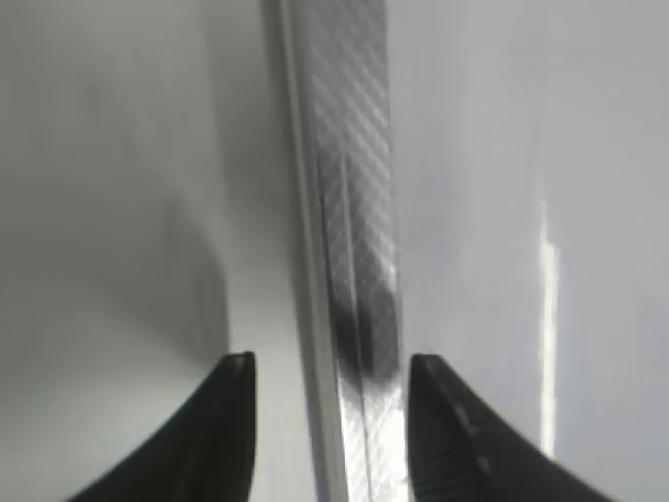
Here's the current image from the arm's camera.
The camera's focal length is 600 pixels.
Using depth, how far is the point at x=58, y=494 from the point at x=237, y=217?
About 0.071 m.
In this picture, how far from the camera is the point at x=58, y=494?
About 0.129 m.
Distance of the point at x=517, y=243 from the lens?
About 0.140 m.
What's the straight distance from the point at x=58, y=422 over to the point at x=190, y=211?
About 0.052 m.
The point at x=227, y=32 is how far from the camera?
About 0.113 m.
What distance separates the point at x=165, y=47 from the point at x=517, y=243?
About 0.086 m.
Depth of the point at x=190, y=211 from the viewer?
About 0.121 m.
